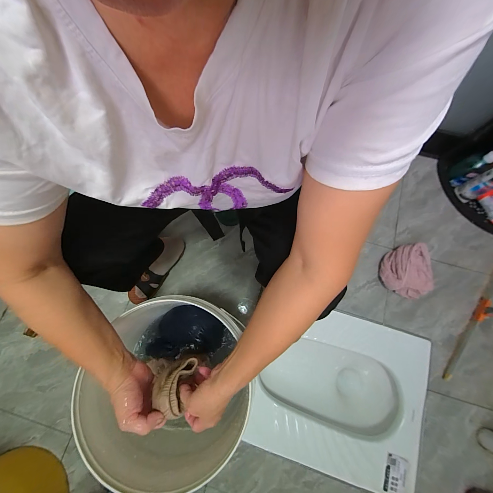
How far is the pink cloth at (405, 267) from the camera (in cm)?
71.1
